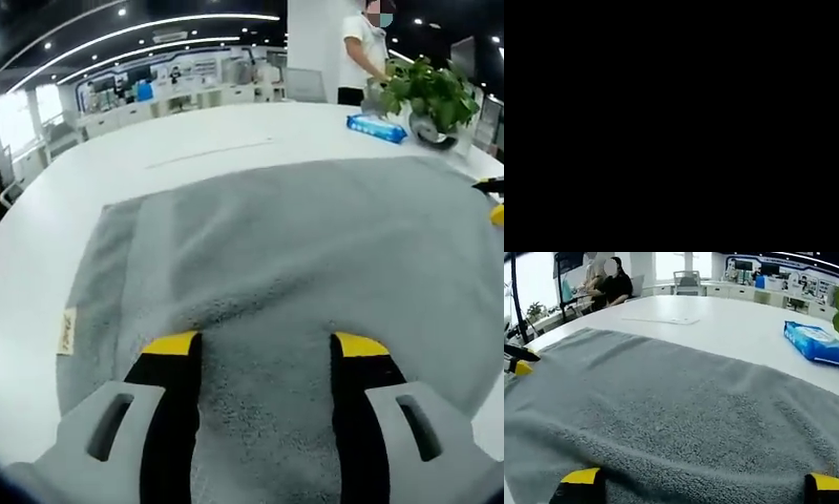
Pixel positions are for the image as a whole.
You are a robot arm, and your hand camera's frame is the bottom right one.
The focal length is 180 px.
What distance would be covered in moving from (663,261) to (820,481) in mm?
5867

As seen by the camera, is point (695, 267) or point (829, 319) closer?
point (829, 319)

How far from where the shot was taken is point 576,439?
13.6cm

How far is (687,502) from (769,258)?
7100 mm

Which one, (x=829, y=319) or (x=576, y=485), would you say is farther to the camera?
(x=829, y=319)

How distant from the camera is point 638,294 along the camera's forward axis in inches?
84.52

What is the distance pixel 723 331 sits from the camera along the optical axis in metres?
0.366

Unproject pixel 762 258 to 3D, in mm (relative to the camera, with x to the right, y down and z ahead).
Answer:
(3008, -4463, 4643)

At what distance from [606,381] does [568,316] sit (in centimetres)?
213.3

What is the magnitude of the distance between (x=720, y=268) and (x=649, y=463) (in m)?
6.873

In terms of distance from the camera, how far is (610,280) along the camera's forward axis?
1.874m

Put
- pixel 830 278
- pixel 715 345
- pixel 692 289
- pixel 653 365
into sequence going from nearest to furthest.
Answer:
pixel 653 365 → pixel 715 345 → pixel 692 289 → pixel 830 278

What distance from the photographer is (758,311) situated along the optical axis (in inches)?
22.94

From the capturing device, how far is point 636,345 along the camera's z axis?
1.069ft

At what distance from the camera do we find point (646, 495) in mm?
90

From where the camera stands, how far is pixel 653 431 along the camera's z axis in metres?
0.144

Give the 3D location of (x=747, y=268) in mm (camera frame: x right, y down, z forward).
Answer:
(2231, -3591, 4444)
